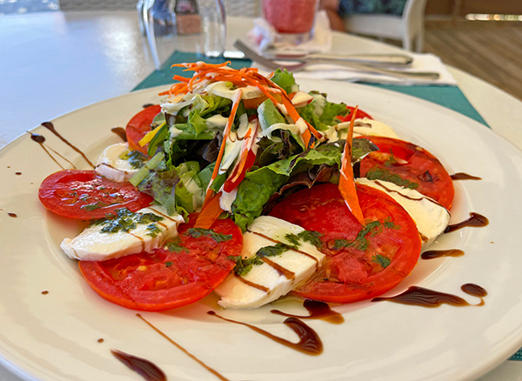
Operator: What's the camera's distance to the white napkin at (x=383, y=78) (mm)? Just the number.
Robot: 614
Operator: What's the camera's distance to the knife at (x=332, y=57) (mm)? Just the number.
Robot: 640
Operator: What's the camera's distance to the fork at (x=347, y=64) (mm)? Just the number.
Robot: 628
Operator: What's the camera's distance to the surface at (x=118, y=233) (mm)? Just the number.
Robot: 409
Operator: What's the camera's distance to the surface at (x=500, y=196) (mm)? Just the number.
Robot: 447
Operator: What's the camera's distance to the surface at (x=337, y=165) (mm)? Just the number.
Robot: 442
